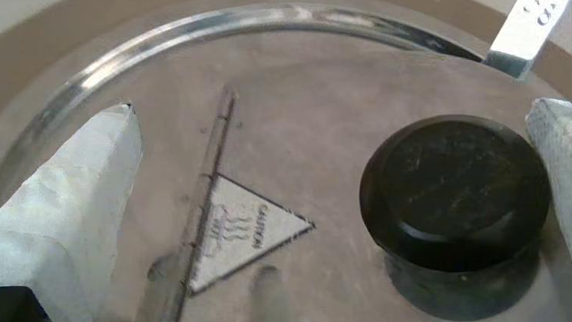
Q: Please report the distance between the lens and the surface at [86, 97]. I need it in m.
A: 0.188m
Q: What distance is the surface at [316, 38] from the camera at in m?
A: 0.222m
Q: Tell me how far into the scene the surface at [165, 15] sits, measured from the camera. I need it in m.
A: 0.212m
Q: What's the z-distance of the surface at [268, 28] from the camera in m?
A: 0.220m
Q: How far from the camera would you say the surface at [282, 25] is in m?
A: 0.222m
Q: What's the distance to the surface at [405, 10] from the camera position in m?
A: 0.239m
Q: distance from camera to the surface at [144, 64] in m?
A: 0.201m
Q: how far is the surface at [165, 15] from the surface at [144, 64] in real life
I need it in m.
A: 0.026m
